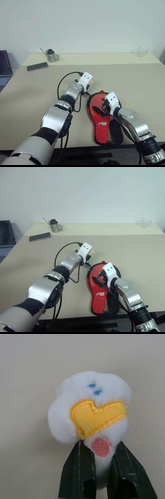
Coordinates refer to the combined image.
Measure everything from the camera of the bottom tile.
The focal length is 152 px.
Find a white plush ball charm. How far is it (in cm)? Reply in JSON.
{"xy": [90, 403], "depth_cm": 8.2}
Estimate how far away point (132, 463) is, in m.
0.07
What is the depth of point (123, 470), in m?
0.06
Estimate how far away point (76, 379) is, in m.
0.09
